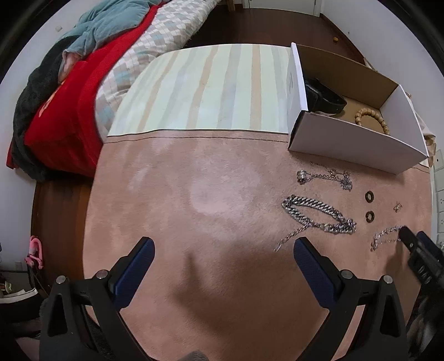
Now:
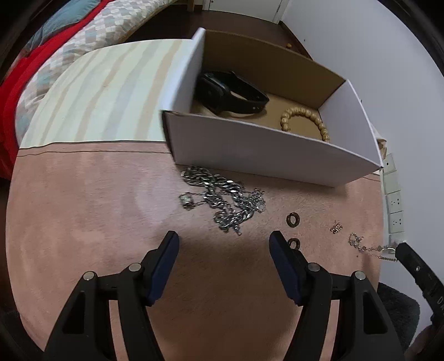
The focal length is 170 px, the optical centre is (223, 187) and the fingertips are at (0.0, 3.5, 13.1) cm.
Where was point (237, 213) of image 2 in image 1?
[334, 189]
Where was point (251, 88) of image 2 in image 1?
[332, 92]
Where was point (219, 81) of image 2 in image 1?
[313, 88]
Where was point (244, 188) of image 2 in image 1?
[337, 170]
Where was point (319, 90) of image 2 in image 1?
[380, 93]
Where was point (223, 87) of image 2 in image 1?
[317, 92]
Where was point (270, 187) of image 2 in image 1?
[353, 170]
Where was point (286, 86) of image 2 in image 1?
[355, 91]
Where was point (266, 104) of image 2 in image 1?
[344, 106]
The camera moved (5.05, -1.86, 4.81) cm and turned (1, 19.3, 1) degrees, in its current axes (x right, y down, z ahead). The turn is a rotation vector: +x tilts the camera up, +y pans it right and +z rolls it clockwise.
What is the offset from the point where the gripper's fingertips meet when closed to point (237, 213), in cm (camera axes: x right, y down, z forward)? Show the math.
In image 1: (334, 189)
Lens distortion: too large to triangulate
Estimated depth: about 14.0 cm
Right of the camera = (x - centre x) * depth / focal length = (237 - 223) * 14.0 / 170 = 1.2 cm
Down from the camera = (y - centre y) * depth / focal length = (213 - 187) * 14.0 / 170 = 2.1 cm
Offset = (right, down, depth) - fingertips = (1.2, 2.1, 14.0) - (0.0, 3.5, 13.1) = (1.2, -1.4, 0.9) cm
If I closed now, would that point be between the fingertips? maybe
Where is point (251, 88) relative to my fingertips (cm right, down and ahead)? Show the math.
In image 1: (332, 92)
Lens distortion: too large to triangulate
Estimated depth: about 16.2 cm
Right of the camera: about 3.1 cm
Down from the camera: about -10.9 cm
Offset = (right, down, depth) - fingertips = (3.1, -10.9, 16.2) - (0.0, 3.5, 13.1) = (3.1, -14.4, 3.1) cm
If I closed now, would that point be between the fingertips? no
